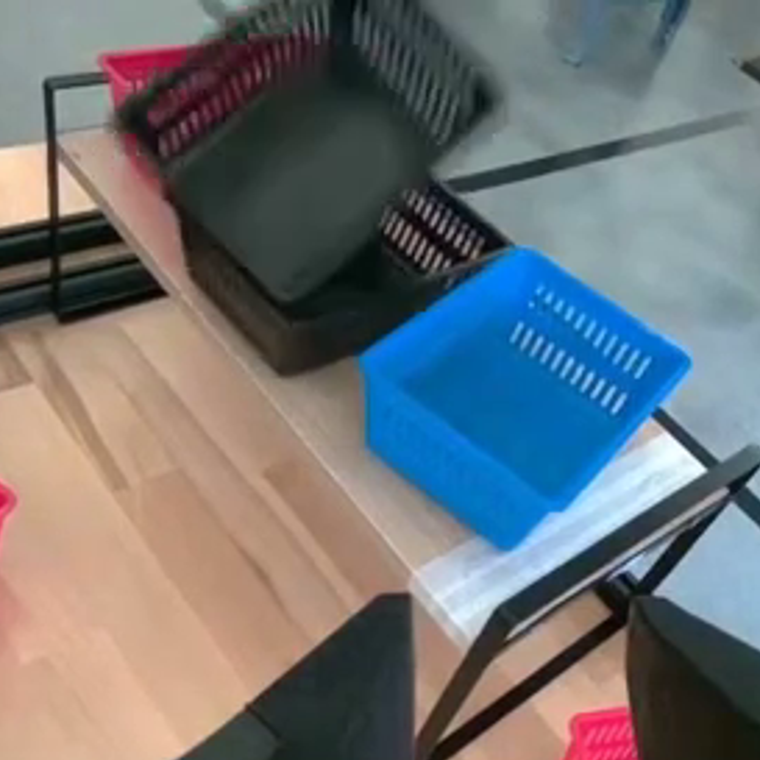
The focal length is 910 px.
Input: Considering only horizontal position, should the blue basket located at column 521, row 377 be moved right or left to be centred in the frame?
Output: left
Input: Vertically in the image, from the blue basket located at column 521, row 377 to the black basket located at column 441, row 240: up or down?
Output: up
Input: Does the blue basket located at column 521, row 377 measure narrower than 0.07 meters? (Y/N)
Output: N
